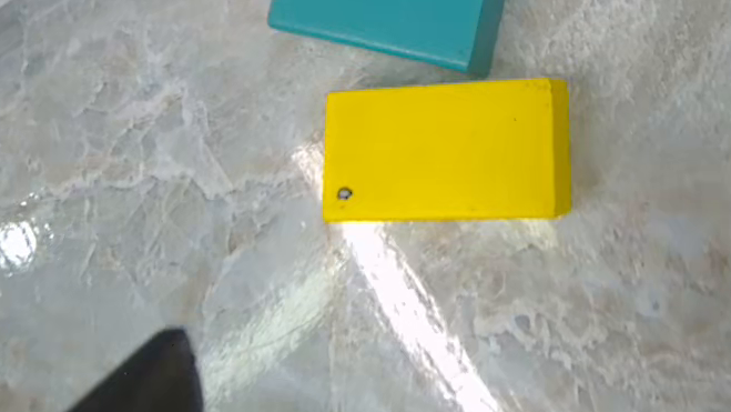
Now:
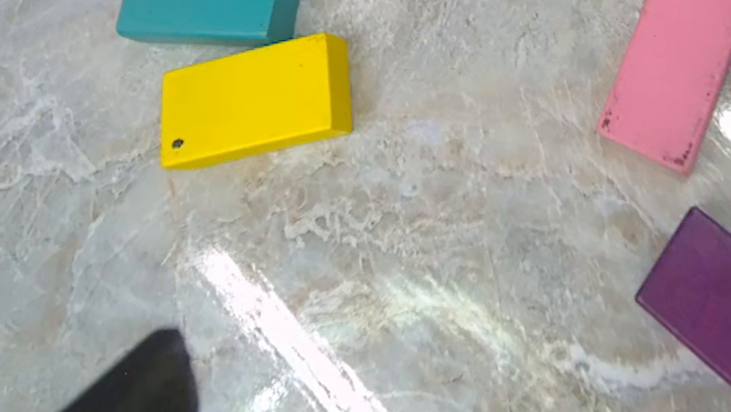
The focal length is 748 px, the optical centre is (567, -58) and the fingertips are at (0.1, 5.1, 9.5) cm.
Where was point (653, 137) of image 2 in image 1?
out of view
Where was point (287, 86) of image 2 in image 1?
[496, 146]
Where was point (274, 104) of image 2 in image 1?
[477, 167]
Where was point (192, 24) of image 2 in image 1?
[367, 33]
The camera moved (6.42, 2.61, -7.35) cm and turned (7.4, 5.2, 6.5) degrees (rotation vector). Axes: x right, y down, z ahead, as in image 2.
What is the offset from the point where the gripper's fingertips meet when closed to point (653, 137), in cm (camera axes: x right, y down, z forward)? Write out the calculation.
Match in image 1: out of view, so can't triangulate
Depth by eye ≈ 21.2 cm
Right of the camera ≈ 2.5 cm
Down from the camera ≈ 5.2 cm
Offset = (right, down, depth) - fingertips = (2.5, 5.2, 21.2) - (0.1, 5.1, 9.5) = (2.4, 0.1, 11.7) cm
Would closing now pinch that exact spot? no
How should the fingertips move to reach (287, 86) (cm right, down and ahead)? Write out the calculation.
Match in image 1: (496, 146)
Lens distortion: small
Corrected for the turn = (496, 146) rotated by (-7.4, -5.2, -6.5) degrees = (453, 268)
Parallax in y = 268 - 86 = 182 px
Pixels from centre = 268 - (-58) = 326 px
Depth = (focal length × move down - pixels from centre × move ahead) / parallax = (748 × 2.61 - 326 × (-7.35)) / 182 = (1952.28 - (-2396.1)) / 182 = 4348.38 / 182 = 23.9 cm
Right of the camera ≈ -8.9 cm
Down from the camera ≈ 4.3 cm
Offset = (right, down, depth) - fingertips = (-8.9, 4.3, 23.9) - (0.1, 5.1, 9.5) = (-9.0, -0.8, 14.4) cm
Would closing now pinch that exact spot? no
